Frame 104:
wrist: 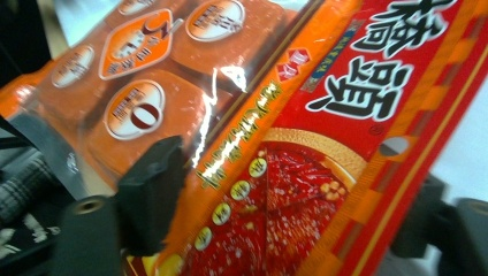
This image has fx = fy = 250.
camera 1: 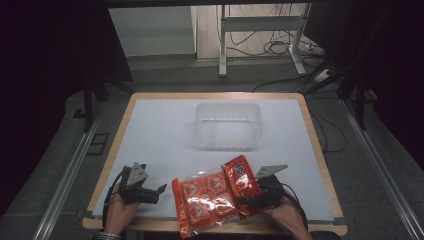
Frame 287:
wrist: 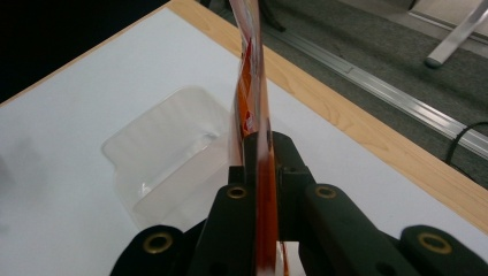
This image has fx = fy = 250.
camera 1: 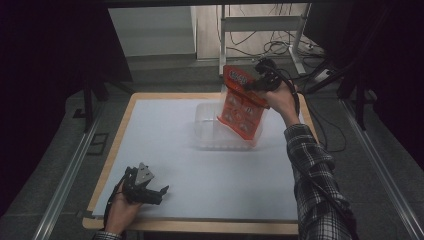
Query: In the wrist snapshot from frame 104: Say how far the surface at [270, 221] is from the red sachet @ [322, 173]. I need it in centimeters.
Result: Roughly 2.7 cm.
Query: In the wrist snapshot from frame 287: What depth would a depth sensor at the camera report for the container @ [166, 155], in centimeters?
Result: Roughly 32.6 cm.
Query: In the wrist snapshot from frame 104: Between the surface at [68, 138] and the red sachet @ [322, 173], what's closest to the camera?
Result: The red sachet @ [322, 173].
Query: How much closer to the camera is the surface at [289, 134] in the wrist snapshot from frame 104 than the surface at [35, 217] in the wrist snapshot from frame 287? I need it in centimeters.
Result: 21.3 cm.
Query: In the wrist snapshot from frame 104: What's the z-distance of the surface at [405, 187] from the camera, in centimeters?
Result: Roughly 6.6 cm.
